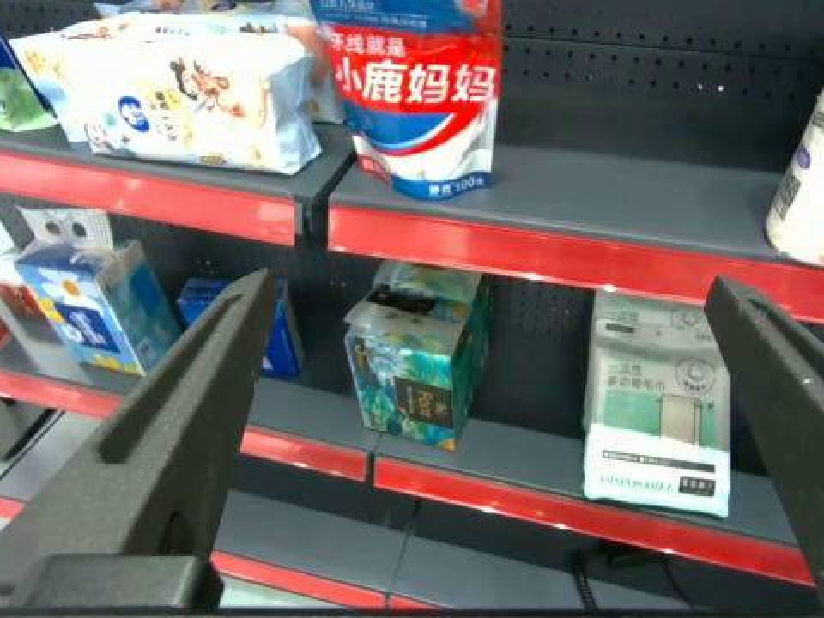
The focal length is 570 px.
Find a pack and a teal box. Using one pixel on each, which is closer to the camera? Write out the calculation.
Pack: pixel (412, 48), depth ≈ 42.6 cm
Teal box: pixel (93, 284), depth ≈ 70.9 cm
Comparison: 42.6 < 70.9
Closer: pack
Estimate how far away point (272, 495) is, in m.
1.032
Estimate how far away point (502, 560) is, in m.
0.984
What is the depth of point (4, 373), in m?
0.826
